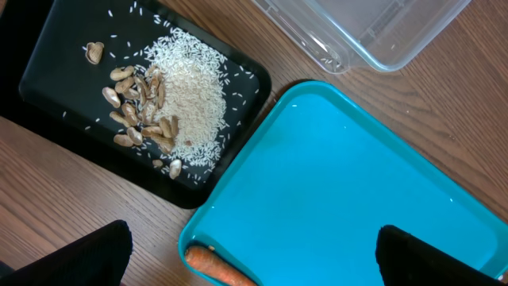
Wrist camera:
**How far is the carrot @ [202, 259] from the tool's pointing line, up or down, in the wrist camera image?
(A) down by 0.206 m
(B) up by 0.206 m**
(A)

**By how much should the gripper move forward to bring its tips level with the carrot @ [202, 259]?
(A) 0.081 m
(B) 0.041 m
(C) 0.315 m
(D) 0.160 m**
(D)

**Where does the carrot @ [202, 259] sit, left or right, with respect to the gripper?
(A) right
(B) left**
(B)

